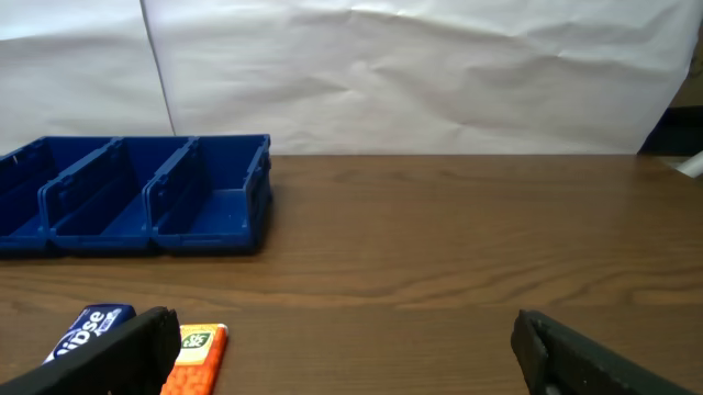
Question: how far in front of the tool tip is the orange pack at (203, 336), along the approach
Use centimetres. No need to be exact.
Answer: 12

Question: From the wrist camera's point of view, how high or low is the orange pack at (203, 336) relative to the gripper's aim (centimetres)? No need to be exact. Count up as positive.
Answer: -15

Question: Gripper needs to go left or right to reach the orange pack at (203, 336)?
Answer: left

